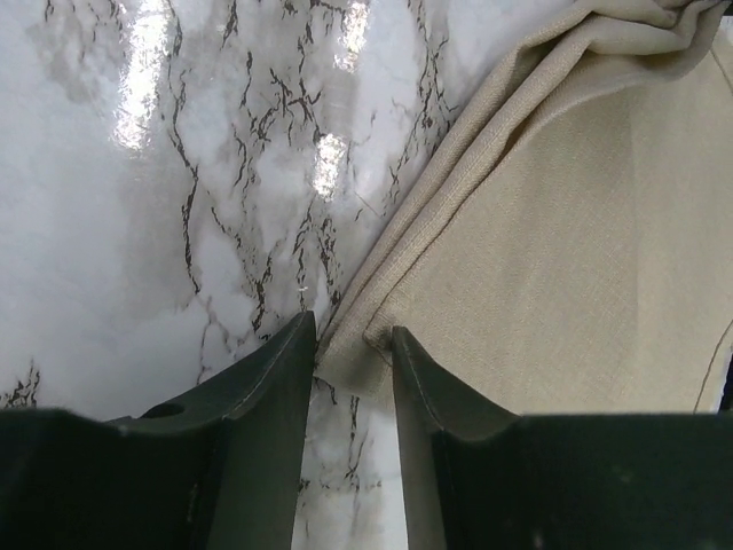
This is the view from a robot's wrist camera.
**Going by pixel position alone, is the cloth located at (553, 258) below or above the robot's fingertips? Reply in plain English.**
The cloth located at (553, 258) appears above the robot's fingertips in the shot.

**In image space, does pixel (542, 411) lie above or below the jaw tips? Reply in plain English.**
In the picture, pixel (542, 411) is below the jaw tips.

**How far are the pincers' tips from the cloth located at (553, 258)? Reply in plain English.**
From the end effector fingertips to the cloth located at (553, 258) it is 10.4 cm.

